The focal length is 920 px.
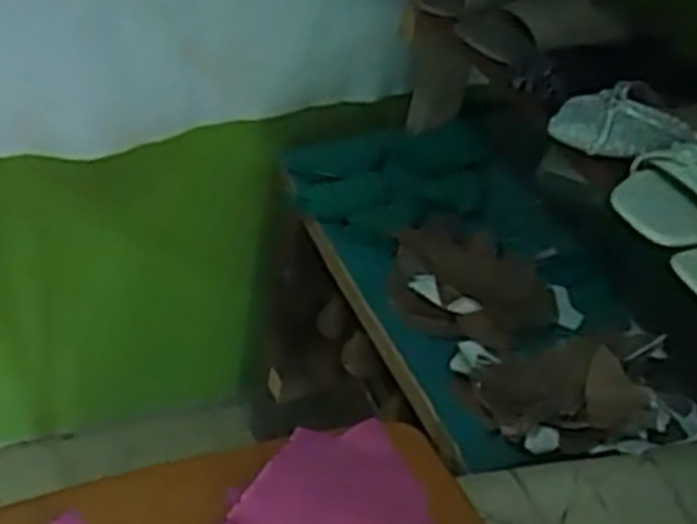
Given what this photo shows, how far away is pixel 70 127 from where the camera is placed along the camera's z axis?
1134 mm

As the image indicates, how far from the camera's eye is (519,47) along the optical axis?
102.7 centimetres

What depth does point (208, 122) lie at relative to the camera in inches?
47.91

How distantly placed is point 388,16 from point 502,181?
10.02 inches

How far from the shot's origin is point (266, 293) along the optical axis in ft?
4.629

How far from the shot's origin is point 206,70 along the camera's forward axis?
3.827ft

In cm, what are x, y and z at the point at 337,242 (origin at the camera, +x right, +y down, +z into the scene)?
(-1.5, -2.4, 113.4)

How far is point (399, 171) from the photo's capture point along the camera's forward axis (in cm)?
119.9

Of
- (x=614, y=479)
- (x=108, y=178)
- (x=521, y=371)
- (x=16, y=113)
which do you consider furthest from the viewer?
(x=108, y=178)

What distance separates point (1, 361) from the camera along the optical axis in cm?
138.9

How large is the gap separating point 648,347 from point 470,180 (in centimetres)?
30.2

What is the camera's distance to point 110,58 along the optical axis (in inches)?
43.05

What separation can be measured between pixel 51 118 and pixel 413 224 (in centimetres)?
46.4

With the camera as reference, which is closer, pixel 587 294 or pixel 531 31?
pixel 531 31

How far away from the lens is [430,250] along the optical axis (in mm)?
1071

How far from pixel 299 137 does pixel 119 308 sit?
16.30 inches

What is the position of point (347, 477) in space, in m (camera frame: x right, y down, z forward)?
(-0.002, 0.169, 0.745)

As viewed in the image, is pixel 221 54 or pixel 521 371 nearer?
pixel 521 371

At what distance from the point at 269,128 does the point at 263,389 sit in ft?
1.622

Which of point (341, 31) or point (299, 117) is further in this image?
point (299, 117)

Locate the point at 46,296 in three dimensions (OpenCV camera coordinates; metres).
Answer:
(-0.457, 0.053, 1.352)

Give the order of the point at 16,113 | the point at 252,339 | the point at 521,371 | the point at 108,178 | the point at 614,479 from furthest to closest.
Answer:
the point at 252,339
the point at 108,178
the point at 16,113
the point at 521,371
the point at 614,479

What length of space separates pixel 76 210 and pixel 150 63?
253 millimetres
